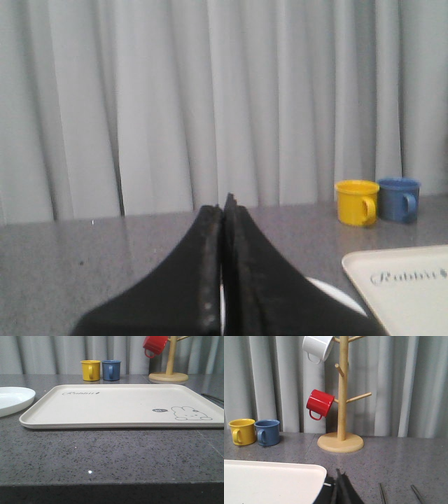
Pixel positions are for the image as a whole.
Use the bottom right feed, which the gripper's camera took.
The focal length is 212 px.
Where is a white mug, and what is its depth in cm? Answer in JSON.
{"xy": [317, 347], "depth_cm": 55.4}
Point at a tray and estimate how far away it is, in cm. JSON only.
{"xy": [249, 496], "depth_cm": 42.0}
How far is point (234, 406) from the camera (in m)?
0.769
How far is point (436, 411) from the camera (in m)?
0.711
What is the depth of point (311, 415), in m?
0.665
